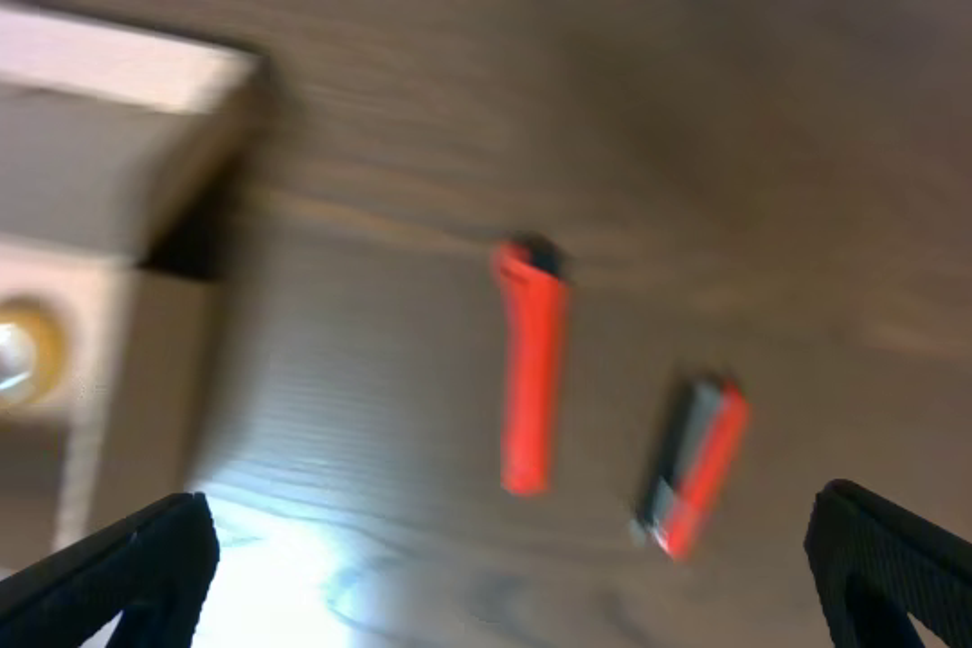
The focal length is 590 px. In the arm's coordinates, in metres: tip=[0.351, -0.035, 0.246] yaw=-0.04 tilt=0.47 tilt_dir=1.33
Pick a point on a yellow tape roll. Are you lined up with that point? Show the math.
Yellow tape roll: pixel (2, 362)
Where the gripper would land: (451, 393)
Offset right in the picture ≈ -0.254 m
Offset up in the picture ≈ 0.017 m
Picture right, in the arm's axes = (cos(yaw), sin(yaw)) = (cos(-0.04), sin(-0.04)) = (0.999, -0.040)
Picture up, in the arm's axes = (-sin(yaw), cos(yaw)) = (0.040, 0.999)
Move = offset right * picture right + offset up * picture up = -0.254 * (0.999, -0.040) + 0.017 * (0.040, 0.999) = (-0.253, 0.027) m
Goal = tip + move = (0.351, -0.035) + (-0.253, 0.027) = (0.098, -0.008) m
Distance to move = sqrt((-0.253)^2 + 0.027^2) = 0.254 m
Lined up (within 0.02 m)? 0.254 >= 0.02, so no
